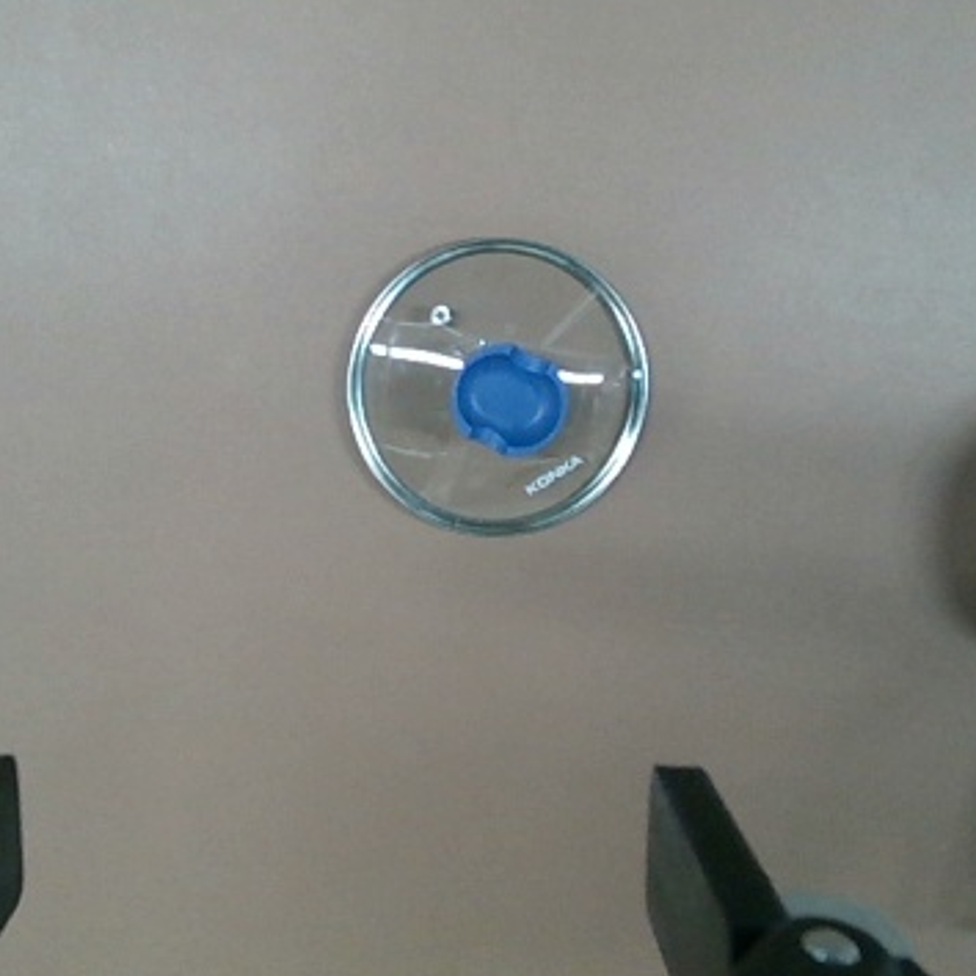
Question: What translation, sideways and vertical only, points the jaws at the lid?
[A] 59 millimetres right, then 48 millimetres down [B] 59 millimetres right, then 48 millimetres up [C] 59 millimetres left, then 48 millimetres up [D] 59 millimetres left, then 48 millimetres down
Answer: B

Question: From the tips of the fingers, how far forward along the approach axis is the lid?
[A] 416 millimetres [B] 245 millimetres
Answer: A

